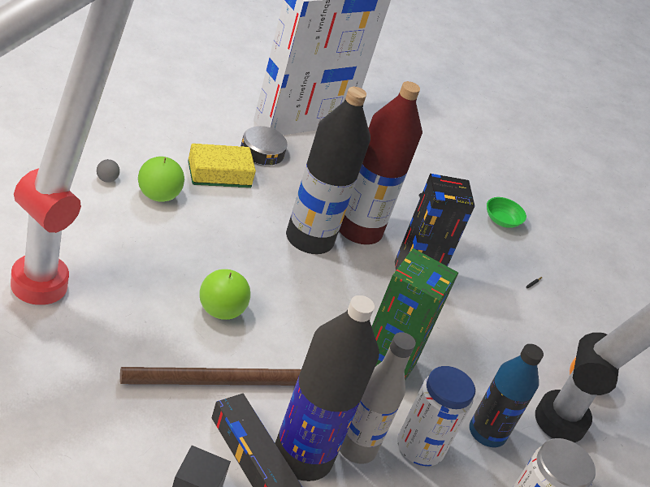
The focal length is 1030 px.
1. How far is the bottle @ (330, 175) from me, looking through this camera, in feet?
5.5
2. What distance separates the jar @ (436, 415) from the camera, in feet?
4.7
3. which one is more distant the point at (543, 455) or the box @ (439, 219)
box @ (439, 219)
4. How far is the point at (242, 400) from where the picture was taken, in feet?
4.8
